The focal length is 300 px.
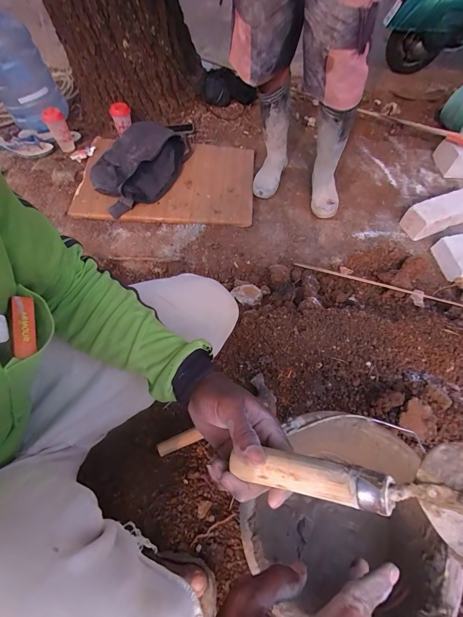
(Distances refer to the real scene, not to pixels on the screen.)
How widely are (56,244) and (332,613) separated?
1.332ft

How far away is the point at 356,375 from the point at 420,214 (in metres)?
0.769

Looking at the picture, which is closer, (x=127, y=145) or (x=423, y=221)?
(x=423, y=221)

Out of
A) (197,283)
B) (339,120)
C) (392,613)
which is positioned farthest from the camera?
(339,120)

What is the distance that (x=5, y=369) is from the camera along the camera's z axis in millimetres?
228

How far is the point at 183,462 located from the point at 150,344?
32.5cm

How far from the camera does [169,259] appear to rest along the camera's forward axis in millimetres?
1091

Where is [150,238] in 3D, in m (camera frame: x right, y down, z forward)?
(-0.315, -0.274, 1.163)

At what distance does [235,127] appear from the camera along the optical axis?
1.567 m

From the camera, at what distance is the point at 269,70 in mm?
919

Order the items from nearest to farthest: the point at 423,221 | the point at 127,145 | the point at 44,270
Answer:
the point at 44,270, the point at 423,221, the point at 127,145

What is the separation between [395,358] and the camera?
75.9 cm

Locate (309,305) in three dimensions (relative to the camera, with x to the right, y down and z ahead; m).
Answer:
(0.218, -0.009, 0.830)

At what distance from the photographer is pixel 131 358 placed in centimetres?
36.3

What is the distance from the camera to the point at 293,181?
131.6 cm

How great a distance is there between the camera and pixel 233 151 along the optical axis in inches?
54.54

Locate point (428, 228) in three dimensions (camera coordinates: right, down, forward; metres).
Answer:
(0.728, -0.295, 1.103)

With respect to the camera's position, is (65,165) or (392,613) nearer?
(392,613)

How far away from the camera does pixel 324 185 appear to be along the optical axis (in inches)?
44.22

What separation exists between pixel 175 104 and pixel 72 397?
62.11 inches

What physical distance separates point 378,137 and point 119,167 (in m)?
1.416

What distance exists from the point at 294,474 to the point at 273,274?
80.0 centimetres

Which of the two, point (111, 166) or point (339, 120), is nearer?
point (339, 120)
